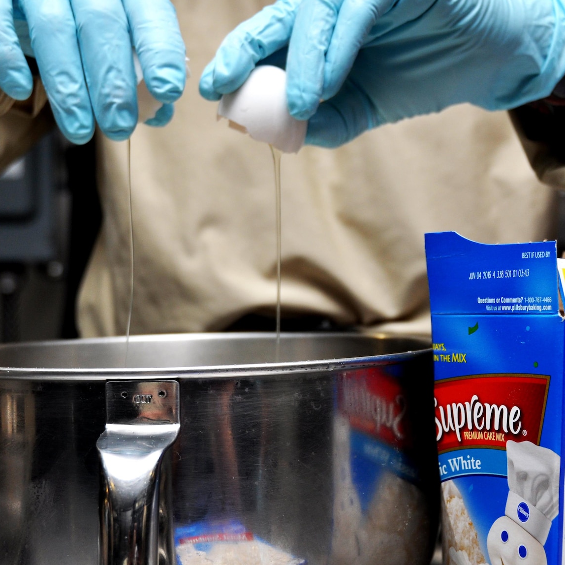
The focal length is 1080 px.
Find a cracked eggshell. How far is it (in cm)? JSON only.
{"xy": [265, 109], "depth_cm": 59.2}
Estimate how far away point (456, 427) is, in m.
0.496
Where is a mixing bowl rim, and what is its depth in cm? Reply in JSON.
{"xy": [176, 371], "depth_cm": 44.2}
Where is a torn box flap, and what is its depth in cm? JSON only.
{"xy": [490, 276], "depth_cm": 47.9}
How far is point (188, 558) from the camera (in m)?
0.450
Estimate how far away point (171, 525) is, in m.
0.448
